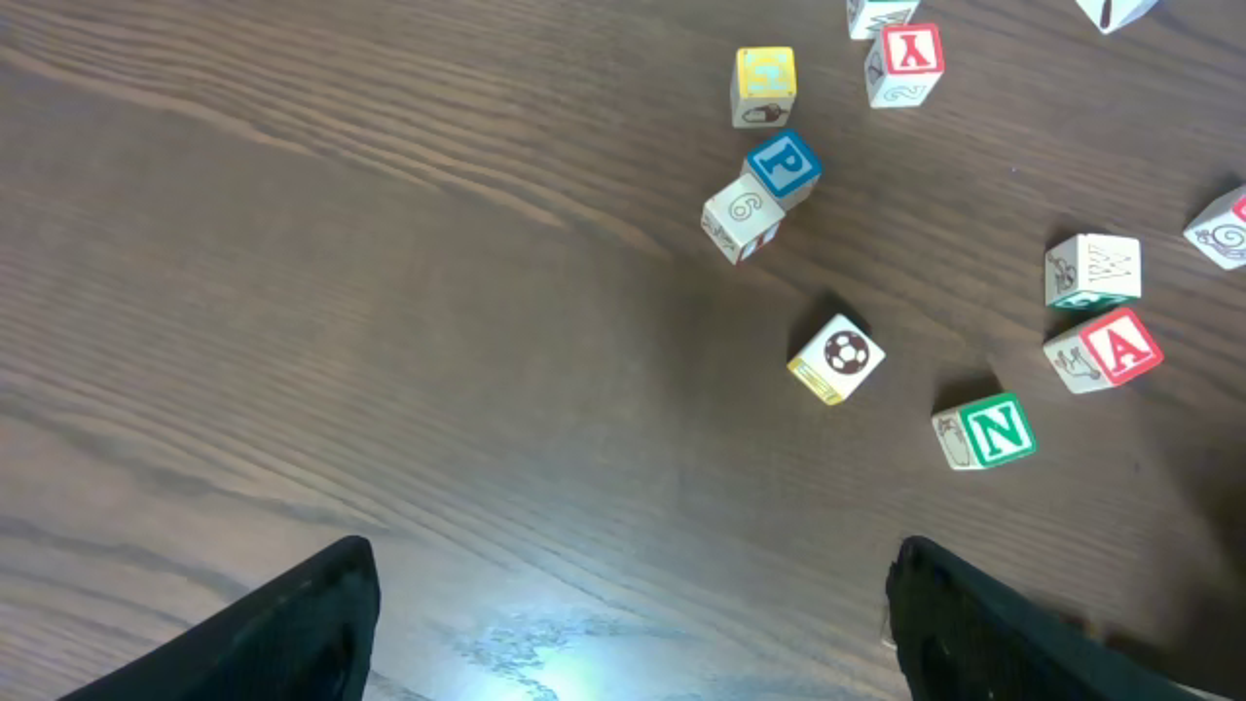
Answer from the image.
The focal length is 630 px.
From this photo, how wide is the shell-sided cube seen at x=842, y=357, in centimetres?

approximately 3.8 centimetres

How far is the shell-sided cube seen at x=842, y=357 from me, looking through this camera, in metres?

approximately 0.303 metres

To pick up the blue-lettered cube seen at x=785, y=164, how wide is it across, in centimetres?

approximately 3.4 centimetres

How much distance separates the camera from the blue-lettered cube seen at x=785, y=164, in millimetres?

approximately 325 millimetres

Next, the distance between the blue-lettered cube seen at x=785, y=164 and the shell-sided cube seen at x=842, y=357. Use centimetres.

approximately 10.4 centimetres

